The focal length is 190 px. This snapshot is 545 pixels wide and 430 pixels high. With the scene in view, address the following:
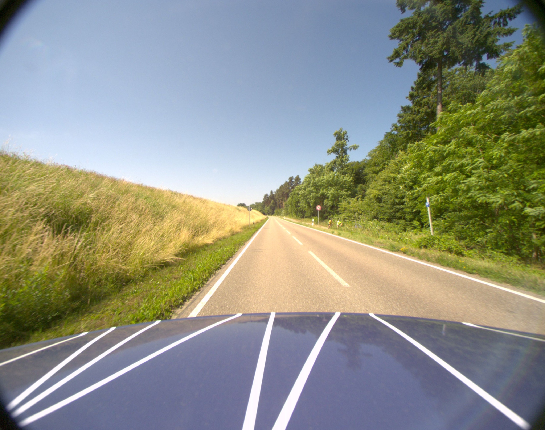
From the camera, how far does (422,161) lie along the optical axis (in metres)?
10.6

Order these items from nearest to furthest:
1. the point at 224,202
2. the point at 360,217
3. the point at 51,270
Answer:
the point at 51,270, the point at 360,217, the point at 224,202

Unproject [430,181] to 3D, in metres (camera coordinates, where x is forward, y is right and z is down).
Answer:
(8.49, 6.97, -1.56)

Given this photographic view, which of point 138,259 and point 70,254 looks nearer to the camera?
point 70,254

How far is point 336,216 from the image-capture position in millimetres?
37423

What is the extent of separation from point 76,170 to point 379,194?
98.2ft

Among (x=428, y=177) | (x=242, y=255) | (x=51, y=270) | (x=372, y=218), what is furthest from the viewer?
(x=372, y=218)

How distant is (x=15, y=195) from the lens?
5.51 meters

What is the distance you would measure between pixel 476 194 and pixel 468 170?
1.27m

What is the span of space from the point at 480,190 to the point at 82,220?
1388 cm

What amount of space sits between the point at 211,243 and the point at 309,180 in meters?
33.0

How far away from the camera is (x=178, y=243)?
25.7 ft

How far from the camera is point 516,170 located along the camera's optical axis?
258 inches

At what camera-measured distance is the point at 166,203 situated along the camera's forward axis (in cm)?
1355

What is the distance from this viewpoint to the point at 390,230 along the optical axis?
841 inches

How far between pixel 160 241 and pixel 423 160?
44.0ft

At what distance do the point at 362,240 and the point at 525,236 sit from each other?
5.48m

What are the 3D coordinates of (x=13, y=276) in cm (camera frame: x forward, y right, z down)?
(327, -444, 102)

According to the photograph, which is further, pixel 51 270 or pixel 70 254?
pixel 70 254

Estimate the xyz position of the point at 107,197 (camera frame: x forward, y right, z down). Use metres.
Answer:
(8.97, -7.78, -0.90)

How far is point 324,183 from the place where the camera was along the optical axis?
126 feet

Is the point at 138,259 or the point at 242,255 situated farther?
the point at 242,255

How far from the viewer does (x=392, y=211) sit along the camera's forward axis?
2188cm
